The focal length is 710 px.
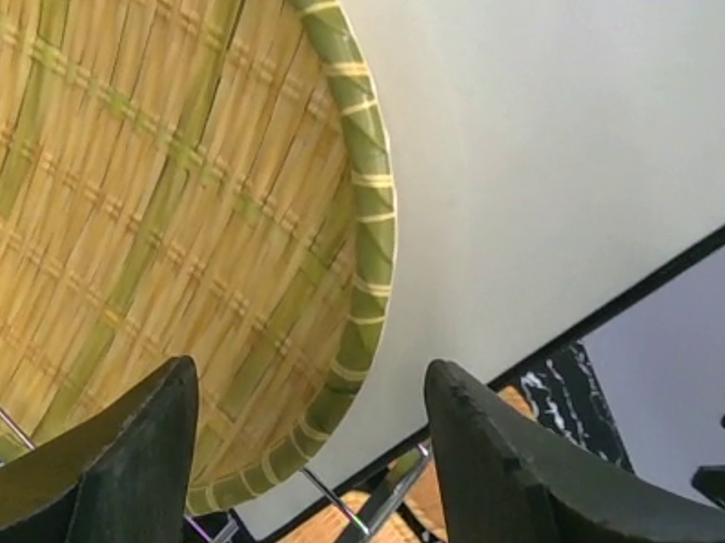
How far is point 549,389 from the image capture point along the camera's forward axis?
0.764 m

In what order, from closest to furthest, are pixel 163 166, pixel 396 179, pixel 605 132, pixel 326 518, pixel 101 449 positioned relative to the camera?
pixel 101 449 → pixel 605 132 → pixel 396 179 → pixel 163 166 → pixel 326 518

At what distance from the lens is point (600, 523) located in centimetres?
6.6

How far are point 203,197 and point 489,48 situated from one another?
77mm

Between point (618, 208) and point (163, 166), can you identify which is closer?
point (618, 208)

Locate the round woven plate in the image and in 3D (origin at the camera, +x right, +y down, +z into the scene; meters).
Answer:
[106, 153], at (-0.067, -0.031, 0.182)

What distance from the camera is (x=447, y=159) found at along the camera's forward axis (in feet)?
0.482

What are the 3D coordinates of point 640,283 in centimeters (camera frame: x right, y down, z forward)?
(5.3, 0.2, 14.0)

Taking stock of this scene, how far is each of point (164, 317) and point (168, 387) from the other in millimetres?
73

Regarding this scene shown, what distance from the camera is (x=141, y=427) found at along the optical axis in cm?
9.9

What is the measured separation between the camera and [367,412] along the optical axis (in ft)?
0.596

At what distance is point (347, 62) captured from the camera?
134mm

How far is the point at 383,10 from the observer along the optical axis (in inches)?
5.50

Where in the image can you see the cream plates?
(224, 153)

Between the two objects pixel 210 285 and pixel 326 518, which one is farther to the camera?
pixel 326 518

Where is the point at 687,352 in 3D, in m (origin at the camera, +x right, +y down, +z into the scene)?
(0.333, 0.084, 0.740)

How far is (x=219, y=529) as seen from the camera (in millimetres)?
502

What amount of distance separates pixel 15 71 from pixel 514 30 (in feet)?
0.427

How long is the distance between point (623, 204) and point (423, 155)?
0.133 ft
